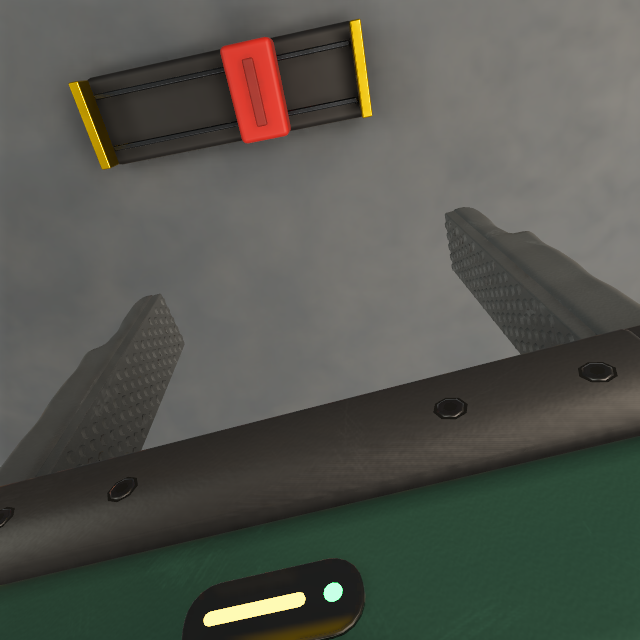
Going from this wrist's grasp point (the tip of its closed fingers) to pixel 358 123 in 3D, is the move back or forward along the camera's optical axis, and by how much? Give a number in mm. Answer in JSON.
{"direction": "forward", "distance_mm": 111}

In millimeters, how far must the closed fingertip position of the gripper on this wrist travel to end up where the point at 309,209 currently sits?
149

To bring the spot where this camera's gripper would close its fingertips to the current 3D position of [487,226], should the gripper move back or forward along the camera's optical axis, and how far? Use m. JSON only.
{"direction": "back", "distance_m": 0.033}

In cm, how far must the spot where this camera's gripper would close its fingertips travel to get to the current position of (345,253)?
15.7

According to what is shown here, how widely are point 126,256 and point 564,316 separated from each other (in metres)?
0.310

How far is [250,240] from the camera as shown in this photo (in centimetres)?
33.3

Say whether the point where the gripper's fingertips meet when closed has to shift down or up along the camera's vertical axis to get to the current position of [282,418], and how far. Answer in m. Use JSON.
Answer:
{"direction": "down", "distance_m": 0.031}

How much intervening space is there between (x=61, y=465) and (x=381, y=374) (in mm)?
300

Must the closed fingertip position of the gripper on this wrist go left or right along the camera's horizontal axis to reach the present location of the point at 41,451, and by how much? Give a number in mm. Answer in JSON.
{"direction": "left", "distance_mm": 58}

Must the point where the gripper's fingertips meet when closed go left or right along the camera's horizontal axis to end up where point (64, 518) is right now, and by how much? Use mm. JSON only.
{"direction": "left", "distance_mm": 33}

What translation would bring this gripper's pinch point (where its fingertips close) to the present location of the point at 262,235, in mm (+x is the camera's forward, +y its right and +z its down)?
(146, -35, -44)

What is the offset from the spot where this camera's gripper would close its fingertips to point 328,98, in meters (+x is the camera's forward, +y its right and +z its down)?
(0.093, 0.010, -0.114)

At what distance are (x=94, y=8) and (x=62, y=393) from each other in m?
0.247

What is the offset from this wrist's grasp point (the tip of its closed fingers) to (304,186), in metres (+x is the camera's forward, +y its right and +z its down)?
(0.130, -0.005, -0.073)

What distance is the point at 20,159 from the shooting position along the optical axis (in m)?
0.310

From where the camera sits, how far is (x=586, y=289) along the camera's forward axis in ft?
0.342

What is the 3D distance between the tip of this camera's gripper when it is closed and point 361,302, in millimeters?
173

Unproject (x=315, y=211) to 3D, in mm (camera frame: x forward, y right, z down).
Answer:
(323, -3, -73)

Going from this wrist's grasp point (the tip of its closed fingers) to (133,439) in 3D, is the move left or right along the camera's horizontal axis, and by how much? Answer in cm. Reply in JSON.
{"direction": "left", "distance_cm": 4.9}

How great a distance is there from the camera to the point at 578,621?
4.0 cm
